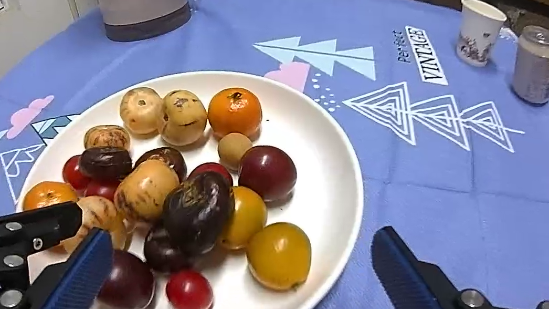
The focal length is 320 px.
How wide is the orange seen at 233,110 from the gripper's point of view? Report lengths in inches. Reply in plain English.
Close to 1.7 inches.
ok so the larger dark chestnut seen at 198,209 and the orange seen at 233,110, which one is further away from the camera in this shot
Reply in plain English.
The orange, it's more distant.
